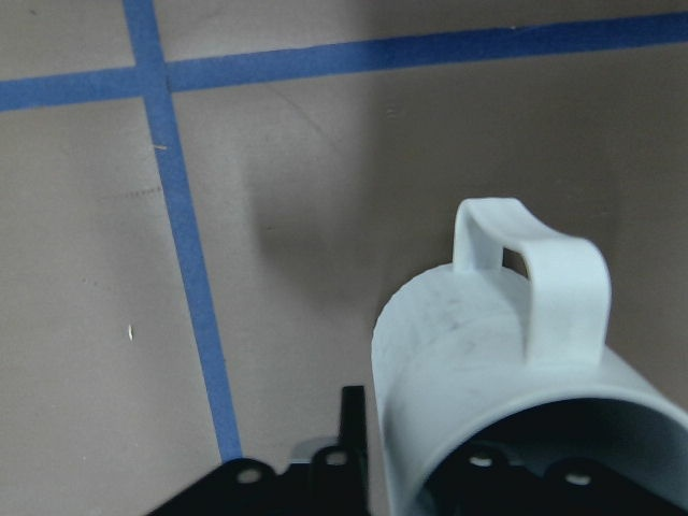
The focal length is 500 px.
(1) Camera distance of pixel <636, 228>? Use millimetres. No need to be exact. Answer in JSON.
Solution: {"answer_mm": 196}
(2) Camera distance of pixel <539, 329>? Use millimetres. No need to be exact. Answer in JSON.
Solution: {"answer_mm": 122}
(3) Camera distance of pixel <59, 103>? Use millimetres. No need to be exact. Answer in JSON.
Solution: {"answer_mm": 169}
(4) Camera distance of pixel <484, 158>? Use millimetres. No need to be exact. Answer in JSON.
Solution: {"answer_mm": 183}
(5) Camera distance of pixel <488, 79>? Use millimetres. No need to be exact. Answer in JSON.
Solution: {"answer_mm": 174}
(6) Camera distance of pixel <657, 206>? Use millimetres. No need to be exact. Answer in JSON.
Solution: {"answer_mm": 193}
